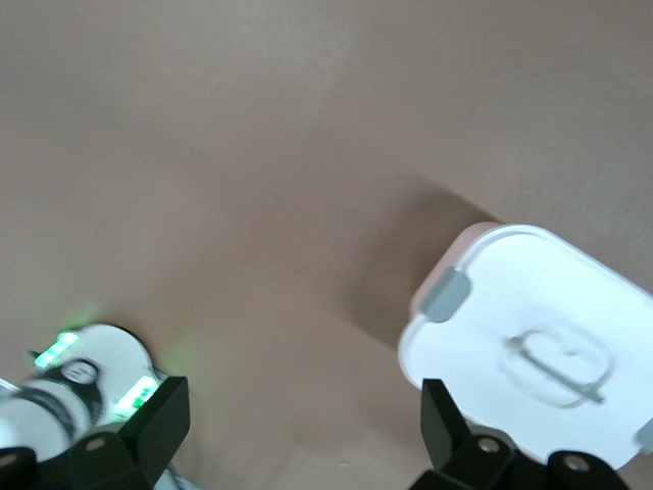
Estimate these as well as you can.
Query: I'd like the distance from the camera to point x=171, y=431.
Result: 135 mm.
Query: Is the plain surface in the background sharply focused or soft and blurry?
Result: The background surface looks soft and blurry.
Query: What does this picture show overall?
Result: It shows a container with a white lid and grey clips on a plain brownish surface, with black gripper fingers at the bottom edge and a white device with glowing green lights at the lower left.
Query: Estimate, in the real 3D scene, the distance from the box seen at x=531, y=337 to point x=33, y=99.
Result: 755 mm.
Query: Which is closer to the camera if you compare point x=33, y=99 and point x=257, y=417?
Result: Point x=33, y=99.
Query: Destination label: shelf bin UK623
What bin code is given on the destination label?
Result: The destination label gives the bin code UK623.
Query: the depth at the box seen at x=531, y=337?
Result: 453 mm.
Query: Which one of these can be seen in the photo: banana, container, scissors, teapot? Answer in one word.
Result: Container
